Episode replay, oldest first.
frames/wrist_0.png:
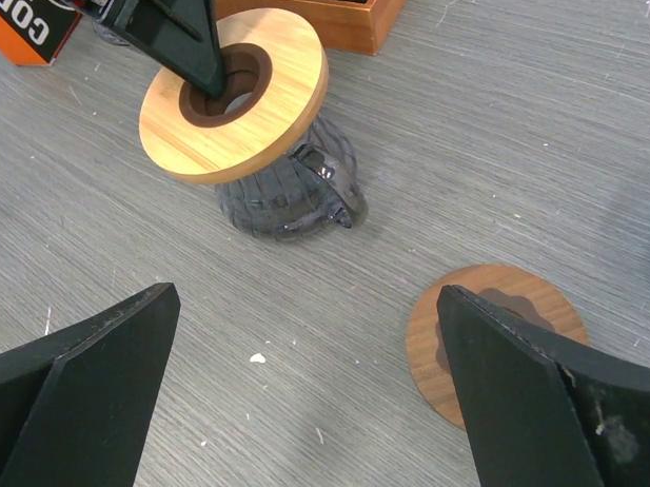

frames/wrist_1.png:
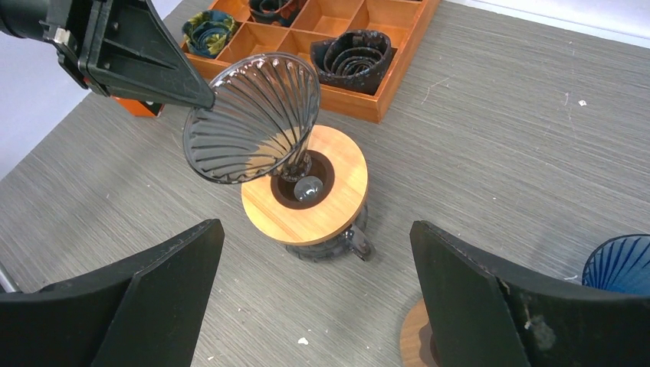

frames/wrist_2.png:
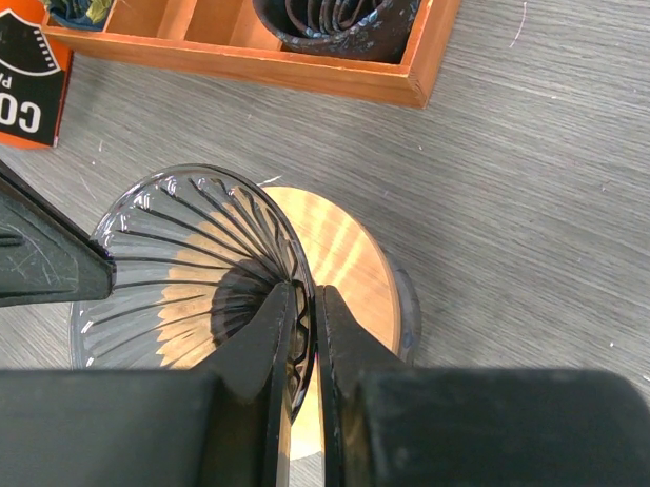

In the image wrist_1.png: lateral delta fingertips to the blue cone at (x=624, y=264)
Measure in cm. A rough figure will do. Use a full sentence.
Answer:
I need to move sideways to line up with the blue cone at (x=624, y=264), and the move is 25 cm right.
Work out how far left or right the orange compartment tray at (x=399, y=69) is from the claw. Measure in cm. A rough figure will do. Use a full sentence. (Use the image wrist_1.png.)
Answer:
The left/right gap between the gripper fingers and the orange compartment tray at (x=399, y=69) measures 11 cm right.
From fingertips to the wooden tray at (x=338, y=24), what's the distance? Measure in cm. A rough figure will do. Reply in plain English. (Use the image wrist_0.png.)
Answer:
Distance from the fingertips to the wooden tray at (x=338, y=24): 32 cm.
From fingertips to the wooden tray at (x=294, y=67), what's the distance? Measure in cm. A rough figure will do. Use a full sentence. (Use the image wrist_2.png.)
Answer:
The distance separating the wooden tray at (x=294, y=67) from the fingertips is 19 cm.
